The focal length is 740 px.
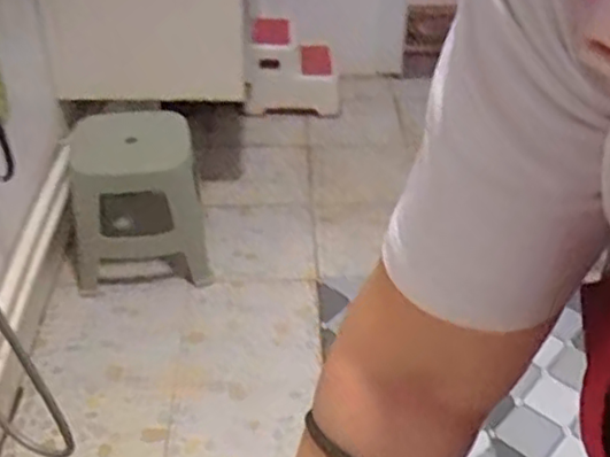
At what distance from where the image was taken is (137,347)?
1611 millimetres

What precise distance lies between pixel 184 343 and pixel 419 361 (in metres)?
1.31

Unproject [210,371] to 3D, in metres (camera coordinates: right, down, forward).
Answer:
(-0.195, 0.296, 1.541)

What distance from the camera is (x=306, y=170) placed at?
228.3 cm

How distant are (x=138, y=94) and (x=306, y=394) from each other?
800mm

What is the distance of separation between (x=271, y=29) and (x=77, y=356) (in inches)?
51.83

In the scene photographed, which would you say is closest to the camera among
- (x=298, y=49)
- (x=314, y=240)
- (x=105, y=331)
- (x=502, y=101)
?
(x=502, y=101)

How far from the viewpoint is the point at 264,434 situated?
1404mm

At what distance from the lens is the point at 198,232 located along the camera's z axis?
6.029ft

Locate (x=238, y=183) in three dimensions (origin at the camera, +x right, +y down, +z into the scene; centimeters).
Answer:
(-19.0, -13.0, 212.3)

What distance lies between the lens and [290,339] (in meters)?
1.66

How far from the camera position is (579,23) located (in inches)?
9.05

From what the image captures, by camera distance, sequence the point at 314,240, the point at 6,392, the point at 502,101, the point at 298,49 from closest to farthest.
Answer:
the point at 502,101
the point at 6,392
the point at 314,240
the point at 298,49

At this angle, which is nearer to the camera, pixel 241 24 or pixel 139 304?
pixel 139 304

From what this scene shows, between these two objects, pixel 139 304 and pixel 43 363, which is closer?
pixel 43 363

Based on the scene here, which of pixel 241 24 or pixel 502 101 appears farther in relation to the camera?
pixel 241 24

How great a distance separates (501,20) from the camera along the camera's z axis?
0.25 metres

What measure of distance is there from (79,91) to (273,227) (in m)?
0.59

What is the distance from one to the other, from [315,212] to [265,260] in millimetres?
264

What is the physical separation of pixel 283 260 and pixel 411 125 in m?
0.86

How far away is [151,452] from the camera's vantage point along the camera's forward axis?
138.8 centimetres

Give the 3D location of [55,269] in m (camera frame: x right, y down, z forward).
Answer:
(-0.617, 0.101, 1.860)

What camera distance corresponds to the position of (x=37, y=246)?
1.52 meters
